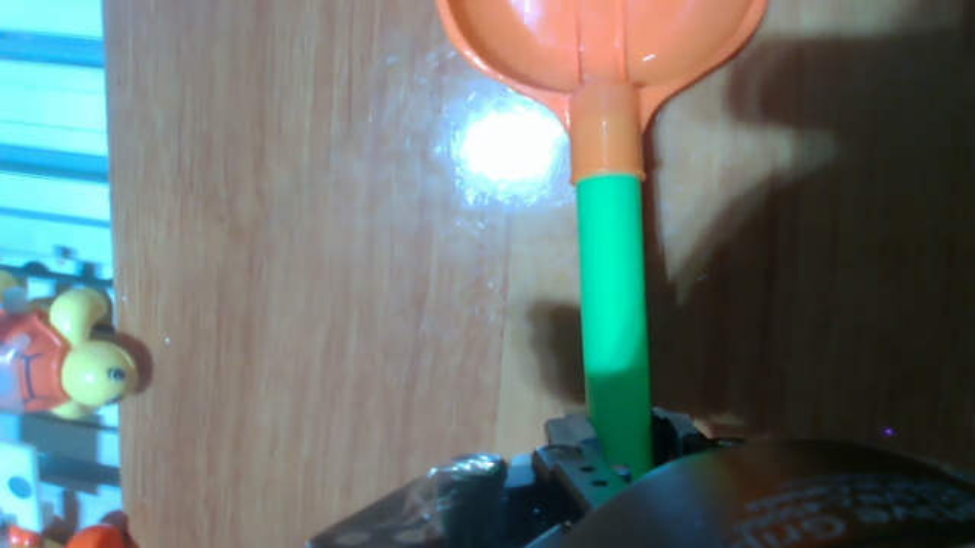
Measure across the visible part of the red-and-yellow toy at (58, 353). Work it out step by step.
Real size ≈ 4.8 cm
Edge pixels: (45, 308), (77, 417)
Size in the image = √((77 - 45)² + (417 - 308)²) = 114 px
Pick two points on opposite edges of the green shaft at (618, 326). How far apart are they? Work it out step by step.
Real size ≈ 1.7 cm
Edge pixels: (581, 328), (647, 325)
Size in the image = √((647 - 581)² + (328 - 325)²) = 66 px
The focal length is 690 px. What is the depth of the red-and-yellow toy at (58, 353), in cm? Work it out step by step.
Distance from the camera = focal length · real size / size in the image = 690 · 4.8 / 114 = 29.1 cm
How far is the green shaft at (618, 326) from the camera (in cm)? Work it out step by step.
Distance from the camera = focal length · real size / size in the image = 690 · 1.7 / 66 = 17.8 cm
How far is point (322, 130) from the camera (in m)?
0.26
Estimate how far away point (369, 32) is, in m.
0.25
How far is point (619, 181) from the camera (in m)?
0.18
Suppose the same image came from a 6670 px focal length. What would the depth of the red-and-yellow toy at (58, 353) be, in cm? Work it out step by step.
Distance from the camera = focal length · real size / size in the image = 6670 · 4.8 / 114 = 280.8 cm
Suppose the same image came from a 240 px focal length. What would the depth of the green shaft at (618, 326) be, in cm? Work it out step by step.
Distance from the camera = focal length · real size / size in the image = 240 · 1.7 / 66 = 6.2 cm
